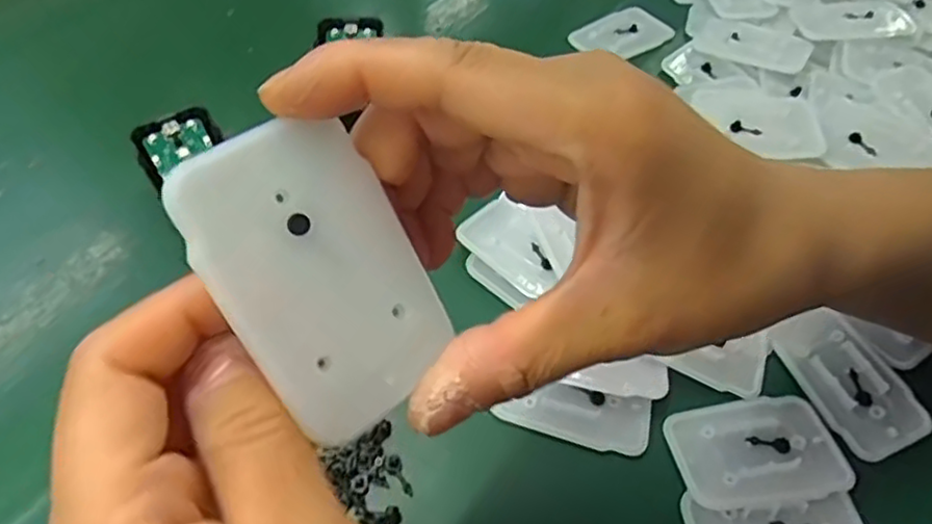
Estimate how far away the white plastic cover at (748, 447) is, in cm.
28.6
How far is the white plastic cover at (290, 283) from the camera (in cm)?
15.1
